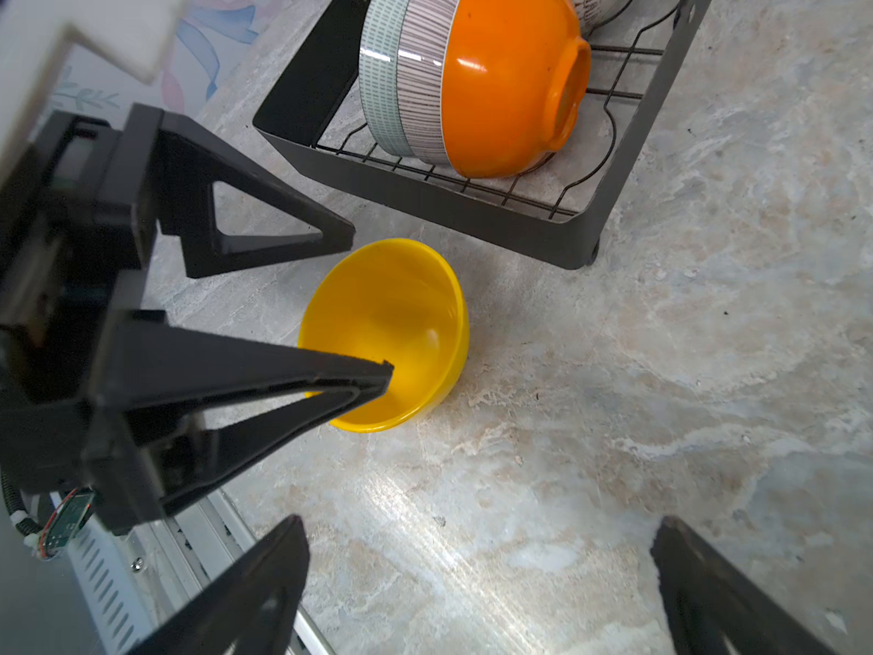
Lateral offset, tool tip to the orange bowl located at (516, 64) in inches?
right: 0.6

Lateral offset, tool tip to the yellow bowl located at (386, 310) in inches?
left: 2.9

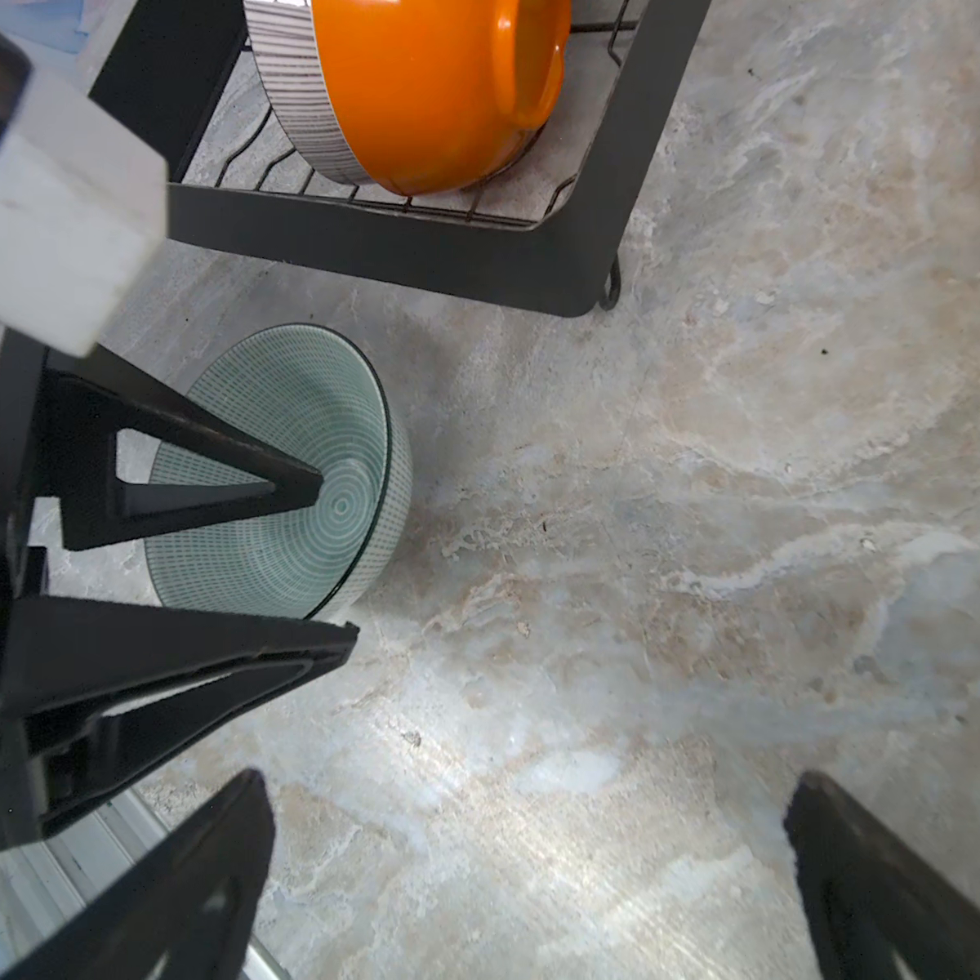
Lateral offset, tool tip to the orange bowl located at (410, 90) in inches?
left: 1.8

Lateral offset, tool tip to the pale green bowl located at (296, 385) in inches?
left: 4.1

